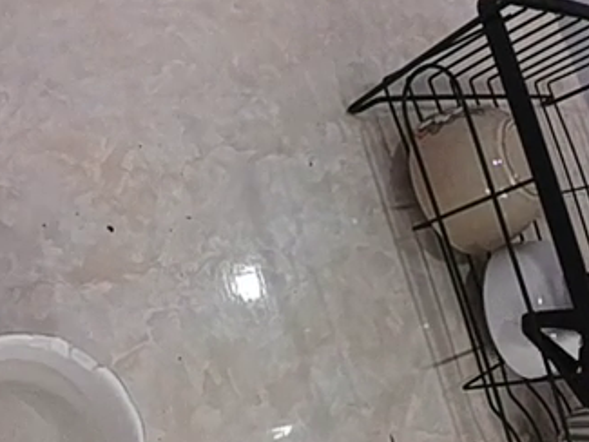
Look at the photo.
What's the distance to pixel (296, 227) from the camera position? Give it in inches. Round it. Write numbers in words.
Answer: sixteen inches
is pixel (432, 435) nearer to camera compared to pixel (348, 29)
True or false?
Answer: true
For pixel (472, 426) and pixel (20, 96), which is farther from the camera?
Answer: pixel (472, 426)
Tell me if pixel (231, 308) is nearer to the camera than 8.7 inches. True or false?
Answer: false
